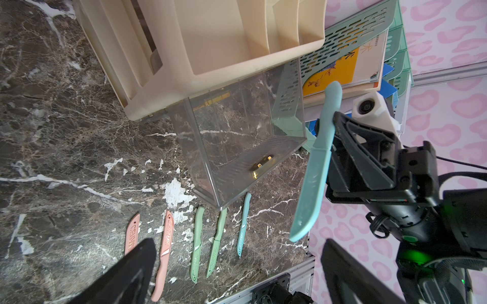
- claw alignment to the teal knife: 7 cm to the right and 1 cm up
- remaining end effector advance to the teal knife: 7 cm
